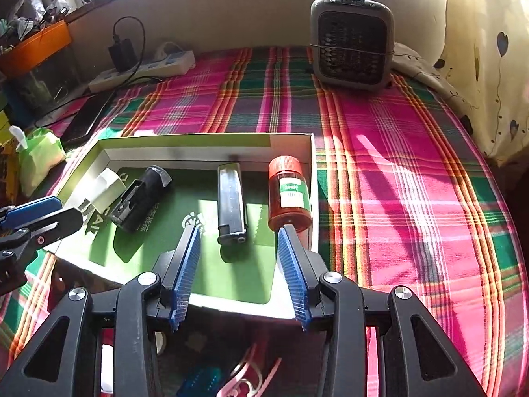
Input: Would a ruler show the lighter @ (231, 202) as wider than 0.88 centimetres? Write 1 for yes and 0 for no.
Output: 1
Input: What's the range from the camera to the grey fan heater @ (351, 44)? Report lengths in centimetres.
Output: From the viewpoint of this photo, the grey fan heater @ (351, 44) is 26.3 centimetres away.
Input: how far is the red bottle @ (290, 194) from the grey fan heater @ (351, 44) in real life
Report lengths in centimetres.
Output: Measured point to point, the grey fan heater @ (351, 44) and the red bottle @ (290, 194) are 23.8 centimetres apart.
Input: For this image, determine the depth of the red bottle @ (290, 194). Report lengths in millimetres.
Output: The camera sees the red bottle @ (290, 194) at a depth of 162 millimetres.
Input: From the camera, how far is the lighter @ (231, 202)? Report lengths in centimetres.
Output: The lighter @ (231, 202) is at a depth of 19.1 centimetres.
